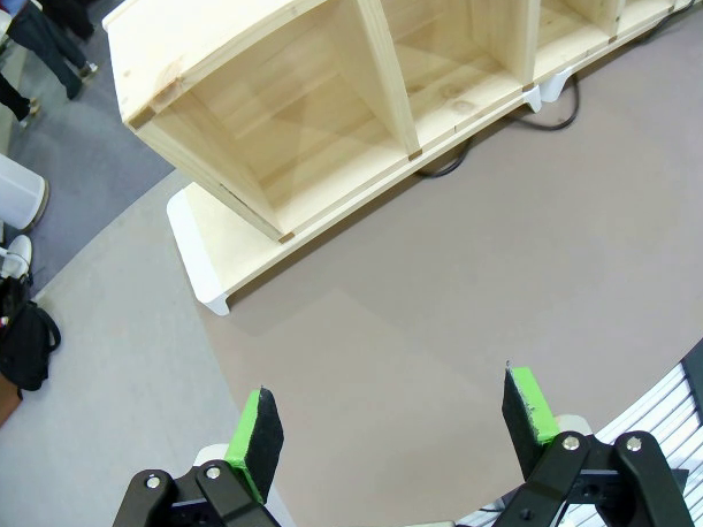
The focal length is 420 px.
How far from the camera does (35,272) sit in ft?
6.264

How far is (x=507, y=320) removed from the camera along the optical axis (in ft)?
1.570

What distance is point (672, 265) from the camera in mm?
432

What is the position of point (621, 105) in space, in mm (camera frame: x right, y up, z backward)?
(409, 241, -507)

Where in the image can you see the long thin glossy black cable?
[566, 123]

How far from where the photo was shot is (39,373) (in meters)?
1.629

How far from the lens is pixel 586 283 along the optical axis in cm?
46.2

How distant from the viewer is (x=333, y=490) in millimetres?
475

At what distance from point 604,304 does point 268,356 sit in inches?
17.44

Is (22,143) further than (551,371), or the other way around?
(22,143)

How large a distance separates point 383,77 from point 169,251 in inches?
59.16

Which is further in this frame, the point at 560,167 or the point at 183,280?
the point at 183,280

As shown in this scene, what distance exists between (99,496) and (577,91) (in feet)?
7.150

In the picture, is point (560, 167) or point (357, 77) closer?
point (357, 77)

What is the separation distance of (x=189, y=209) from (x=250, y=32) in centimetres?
37.3

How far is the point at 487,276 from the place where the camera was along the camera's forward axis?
499 millimetres

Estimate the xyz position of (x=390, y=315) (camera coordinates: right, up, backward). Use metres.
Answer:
(0.049, -0.066, -0.520)

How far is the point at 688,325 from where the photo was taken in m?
0.405
